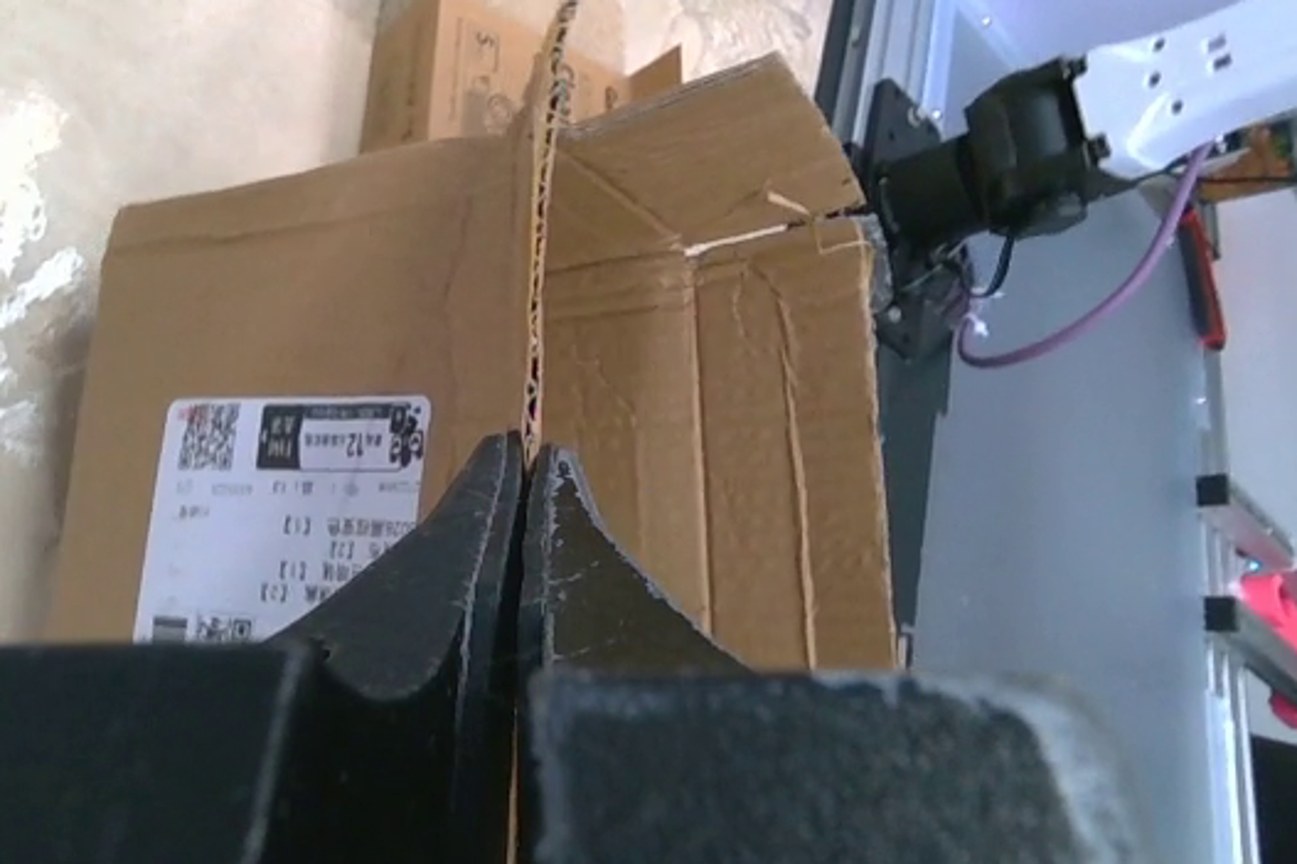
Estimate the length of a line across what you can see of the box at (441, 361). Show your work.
Real size ≈ 21.0 cm
Endpoints: (89, 361), (872, 361)
Size in pixels = 872 - 89 = 783 px
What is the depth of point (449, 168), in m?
0.202
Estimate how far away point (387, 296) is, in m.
0.200
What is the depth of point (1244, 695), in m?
0.814
